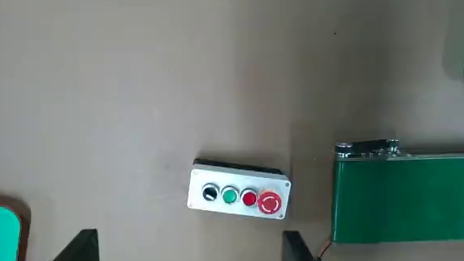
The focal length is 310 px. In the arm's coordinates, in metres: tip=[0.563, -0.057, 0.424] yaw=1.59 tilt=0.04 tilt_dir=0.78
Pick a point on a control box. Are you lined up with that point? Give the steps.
Control box: at (222, 188)
Going straight down, the gripper lands at: (202, 125)
Error right in the image: about 0.034 m
Error up in the image: about -0.098 m
Image right, in the arm's axes = (cos(yaw), sin(yaw)) = (cos(1.59), sin(1.59)) = (-0.019, 1.000)
Image up, in the arm's axes = (-sin(yaw), cos(yaw)) = (-1.000, -0.019)
Move = error right * image right + error up * image up = 0.034 * (-0.019, 1.000) + (-0.098) * (-1.000, -0.019) = (0.097, 0.036) m
Target = tip + move = (0.563, -0.057) + (0.097, 0.036) = (0.660, -0.021) m
Distance to move = sqrt(0.097^2 + 0.036^2) = 0.103 m
Lined up (within 0.02 m)? 0.103 >= 0.02, so no
